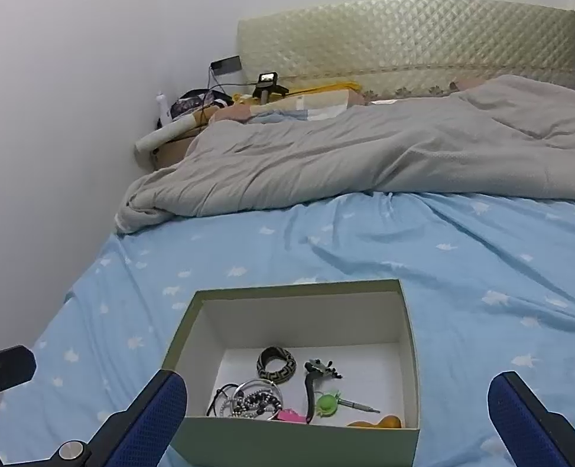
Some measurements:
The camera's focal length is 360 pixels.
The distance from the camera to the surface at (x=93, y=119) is 1309 mm.
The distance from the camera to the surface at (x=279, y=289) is 399 mm.
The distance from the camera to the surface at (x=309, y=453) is 270 mm.
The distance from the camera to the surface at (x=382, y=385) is 375 mm.
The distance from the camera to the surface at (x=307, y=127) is 1198 mm.
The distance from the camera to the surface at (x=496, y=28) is 1310 mm.
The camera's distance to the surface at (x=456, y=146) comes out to 717 mm.
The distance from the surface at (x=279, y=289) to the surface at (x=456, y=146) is 554 mm.
